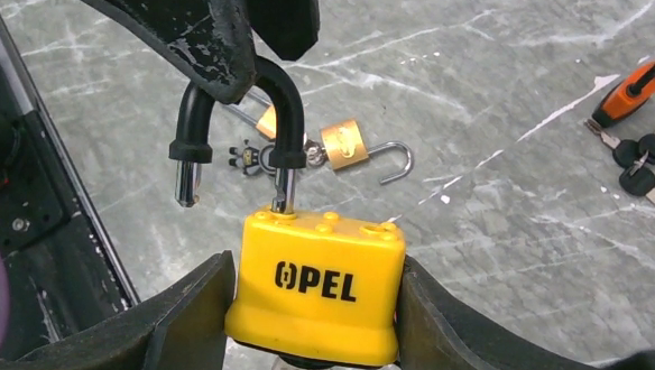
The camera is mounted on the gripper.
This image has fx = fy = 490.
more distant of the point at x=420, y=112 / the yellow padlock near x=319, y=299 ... The point at x=420, y=112
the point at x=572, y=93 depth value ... 15.7 inches
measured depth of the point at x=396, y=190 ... 15.5 inches
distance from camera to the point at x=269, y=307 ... 5.1 inches
